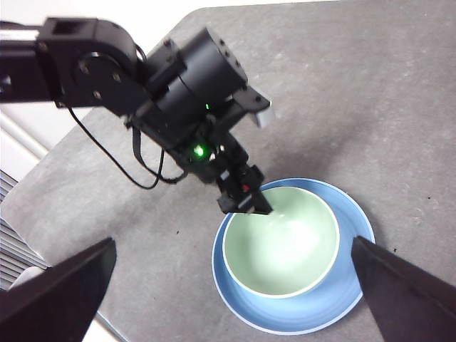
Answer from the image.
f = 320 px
the green bowl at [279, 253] distance along gripper axis (m)	0.239
Vertical TCP aim correction toward the blue plate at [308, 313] (wrist cam)	down
gripper advance to level with the blue plate (m)	0.170
shift to point the gripper at the green bowl (m; use signs: + is right and up)	[0.058, -0.175]
